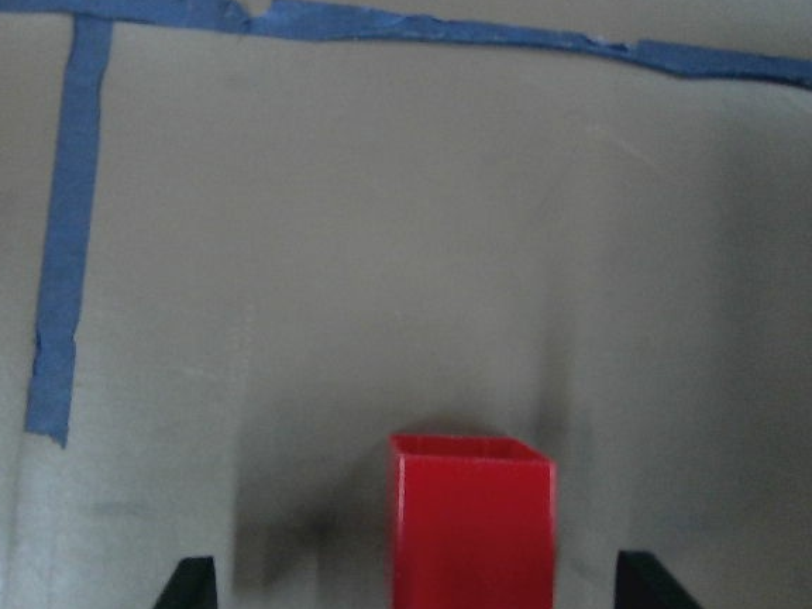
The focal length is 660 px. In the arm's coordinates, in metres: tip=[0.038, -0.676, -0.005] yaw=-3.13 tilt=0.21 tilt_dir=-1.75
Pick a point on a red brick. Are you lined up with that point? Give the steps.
Red brick: pixel (475, 557)
Where the gripper would land: (412, 568)
Gap right in the image ≈ 0.009 m
Gap up in the image ≈ 0.010 m
Image right, in the arm's axes = (cos(yaw), sin(yaw)) = (cos(-3.13), sin(-3.13)) = (-1.000, -0.012)
Image up, in the arm's axes = (-sin(yaw), cos(yaw)) = (0.012, -1.000)
Move = gap right · image right + gap up · image up = 0.009 · (-1.000, -0.012) + 0.010 · (0.012, -1.000) = (-0.009, -0.010) m
Goal = tip + move = (0.038, -0.676) + (-0.009, -0.010) = (0.029, -0.686) m
Length of the move = √((-0.009)² + (-0.010)²) = 0.013 m
Lined up (within 0.02 m)? 0.013 < 0.02, so yes
